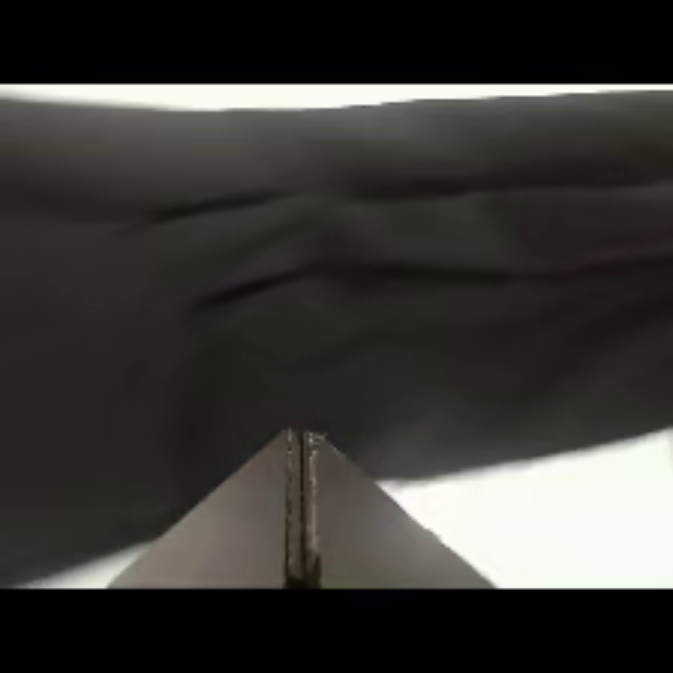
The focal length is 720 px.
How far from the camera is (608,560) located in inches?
19.49

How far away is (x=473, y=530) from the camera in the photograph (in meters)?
0.413

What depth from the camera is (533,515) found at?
44.7cm

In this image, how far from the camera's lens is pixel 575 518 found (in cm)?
47.3

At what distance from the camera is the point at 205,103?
316 millimetres

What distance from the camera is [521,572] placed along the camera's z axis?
437 mm

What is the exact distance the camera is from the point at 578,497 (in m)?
0.477

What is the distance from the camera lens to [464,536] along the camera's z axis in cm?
40.9
